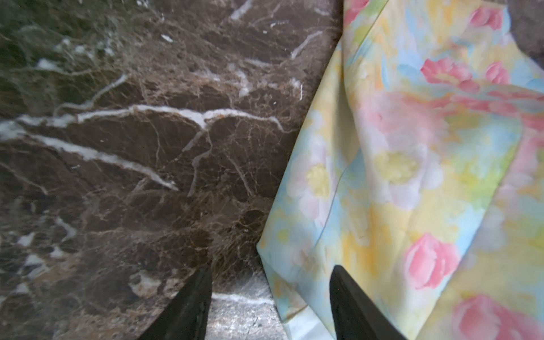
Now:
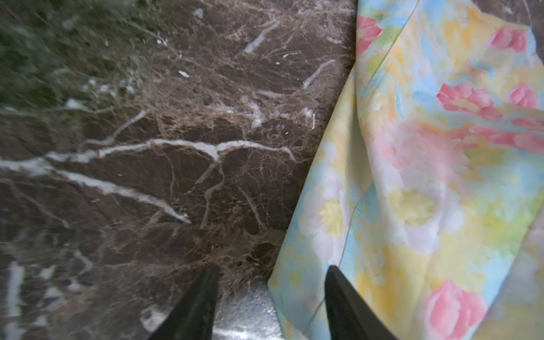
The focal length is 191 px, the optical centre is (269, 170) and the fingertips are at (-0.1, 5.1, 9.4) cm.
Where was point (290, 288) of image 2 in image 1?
[278, 246]
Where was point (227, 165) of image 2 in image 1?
[214, 133]
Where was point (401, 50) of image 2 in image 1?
[387, 22]
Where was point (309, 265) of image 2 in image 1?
[296, 224]
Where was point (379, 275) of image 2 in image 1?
[363, 237]
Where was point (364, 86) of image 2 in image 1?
[351, 55]
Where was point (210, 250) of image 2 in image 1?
[199, 216]
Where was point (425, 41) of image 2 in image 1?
[409, 16]
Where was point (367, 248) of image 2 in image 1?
[352, 213]
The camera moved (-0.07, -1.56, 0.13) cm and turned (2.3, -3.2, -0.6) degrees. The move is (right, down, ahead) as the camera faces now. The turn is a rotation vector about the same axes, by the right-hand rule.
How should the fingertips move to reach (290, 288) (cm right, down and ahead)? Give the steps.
Match in image 1: (278, 246)
Lens distortion: small
Without the rotation = (278, 246) rotated by (-2.3, 3.2, 0.6) degrees = (288, 256)
Shift in y = 256 − 288 = -32 px
Pixels from centre = 256 − 170 = 86 px
Depth = (focal length × move down − pixels from centre × move ahead) / shift = (191 × (-1.56) − 86 × 0.13) / (-32) = (-297.96 − 11.18) / (-32) = -309.14 / (-32) = 9.7 cm
Right of the camera ≈ 1.1 cm
Down from the camera ≈ 5.6 cm
Offset = (right, down, depth) − fingertips = (1.1, 5.6, 9.7) − (-0.1, 5.1, 9.4) = (1.2, 0.5, 0.3) cm
Would the fingertips close on that exact spot? yes
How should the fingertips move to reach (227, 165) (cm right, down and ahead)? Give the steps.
Match in image 1: (214, 133)
Lens distortion: small, but non-square pixels can throw off triangulation
Estimated depth ≈ 13.6 cm
Right of the camera = (x − centre x) × depth / focal length = (227 − 269) × 13.6 / 191 = -3.0 cm
Down from the camera = (y − centre y) × depth / focal length = (165 − 170) × 13.6 / 191 = -0.4 cm
Offset = (right, down, depth) − fingertips = (-3.0, -0.4, 13.6) − (-0.1, 5.1, 9.4) = (-2.9, -5.5, 4.2) cm
Would the fingertips close on that exact spot? no
